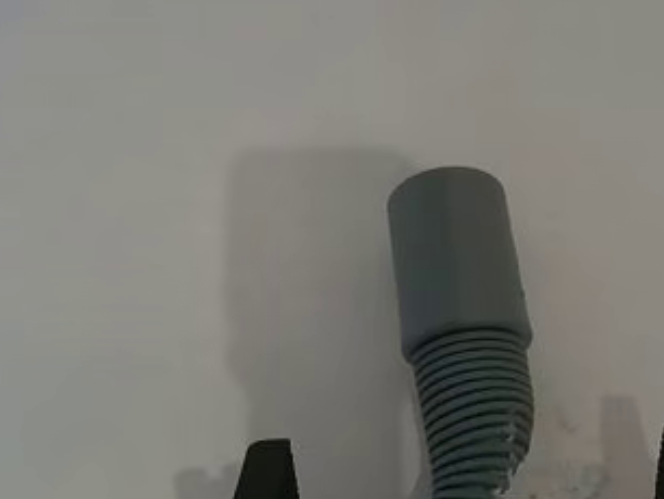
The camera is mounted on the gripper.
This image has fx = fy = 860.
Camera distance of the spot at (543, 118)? 24.4 cm
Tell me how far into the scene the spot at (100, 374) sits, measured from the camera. 21.8 cm
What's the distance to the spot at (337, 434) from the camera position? 20.4 cm
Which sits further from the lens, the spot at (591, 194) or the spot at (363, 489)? the spot at (591, 194)
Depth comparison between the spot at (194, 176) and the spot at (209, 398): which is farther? the spot at (194, 176)
